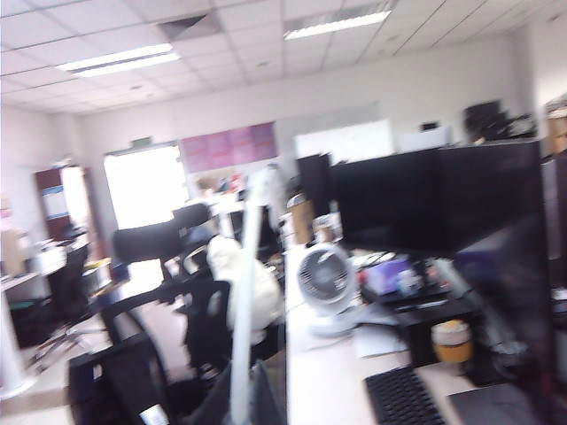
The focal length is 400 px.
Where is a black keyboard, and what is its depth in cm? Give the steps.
Position in the image: (400, 398)
Edges: (374, 409), (428, 394)
Span in pixels = √((428 − 374)² + (409 − 394)²) = 56 px
Real span ≈ 12.9 cm
Depth = focal length × real span ÷ span in pixels = 400 × 12.9 ÷ 56 = 92.1 cm
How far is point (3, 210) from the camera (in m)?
4.75
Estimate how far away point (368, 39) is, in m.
5.66
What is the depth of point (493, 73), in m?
7.03
